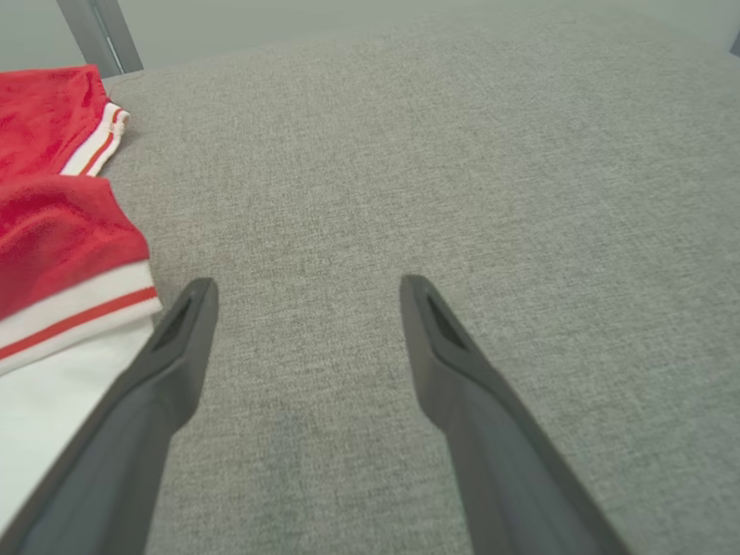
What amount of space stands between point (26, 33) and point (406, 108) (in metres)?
0.586

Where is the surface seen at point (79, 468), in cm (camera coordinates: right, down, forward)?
(-3.9, 2.6, 5.8)

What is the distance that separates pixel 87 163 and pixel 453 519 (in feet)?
0.733

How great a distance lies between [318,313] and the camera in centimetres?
16.1

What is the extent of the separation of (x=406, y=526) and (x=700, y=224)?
0.157 meters

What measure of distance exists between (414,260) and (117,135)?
0.581 feet

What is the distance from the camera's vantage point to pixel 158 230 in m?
0.186

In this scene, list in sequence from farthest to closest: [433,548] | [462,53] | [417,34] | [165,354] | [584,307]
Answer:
[417,34]
[462,53]
[584,307]
[433,548]
[165,354]

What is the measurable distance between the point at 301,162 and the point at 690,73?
224 millimetres

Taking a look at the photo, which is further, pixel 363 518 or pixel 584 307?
pixel 584 307

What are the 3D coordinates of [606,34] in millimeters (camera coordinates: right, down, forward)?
(152, -157, 313)

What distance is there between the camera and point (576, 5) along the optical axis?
0.360 meters

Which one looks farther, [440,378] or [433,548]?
[433,548]

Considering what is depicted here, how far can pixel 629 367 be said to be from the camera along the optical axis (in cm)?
15.2

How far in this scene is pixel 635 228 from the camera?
0.618ft

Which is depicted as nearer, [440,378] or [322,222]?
[440,378]

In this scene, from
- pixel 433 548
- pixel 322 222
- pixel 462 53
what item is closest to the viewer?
pixel 433 548

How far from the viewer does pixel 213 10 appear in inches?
22.47

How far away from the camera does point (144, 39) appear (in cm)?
57.4

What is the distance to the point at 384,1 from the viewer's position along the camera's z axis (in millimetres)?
618

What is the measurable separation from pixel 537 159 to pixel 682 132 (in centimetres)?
7.2

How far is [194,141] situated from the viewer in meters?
0.233

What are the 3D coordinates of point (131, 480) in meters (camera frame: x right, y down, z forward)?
(-0.034, 0.030, 0.062)
